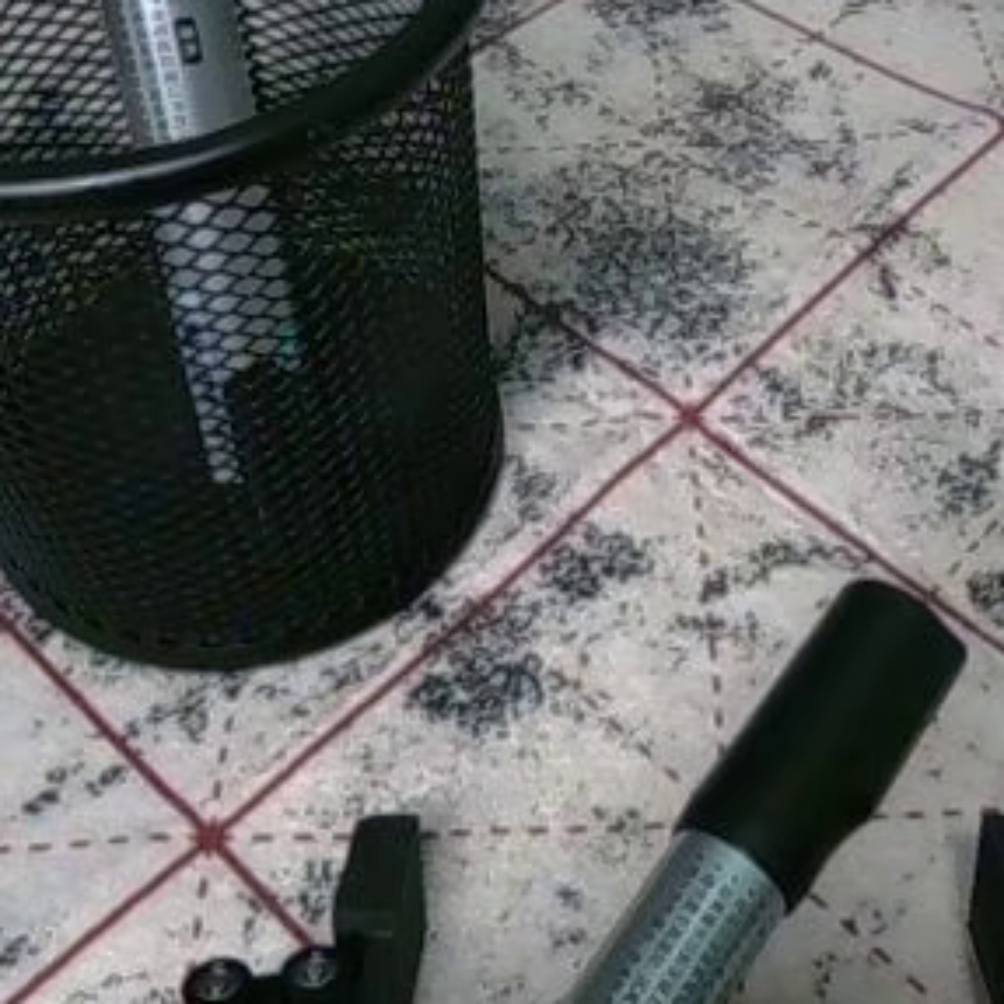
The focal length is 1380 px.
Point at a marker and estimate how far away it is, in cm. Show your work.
Pixel: (732, 858)
Edge pixels: (658, 861), (763, 936)
Apparent span = sqrt((763 - 658)^2 + (936 - 861)^2) = 129 px
Actual span ≈ 1.6 cm
Depth = focal length * actual span / apparent span = 1380 * 1.6 / 129 = 17.1 cm
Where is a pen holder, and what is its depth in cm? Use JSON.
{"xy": [155, 334], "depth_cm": 14.9}
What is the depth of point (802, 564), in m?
0.215
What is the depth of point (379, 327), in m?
0.169
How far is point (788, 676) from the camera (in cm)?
18.9
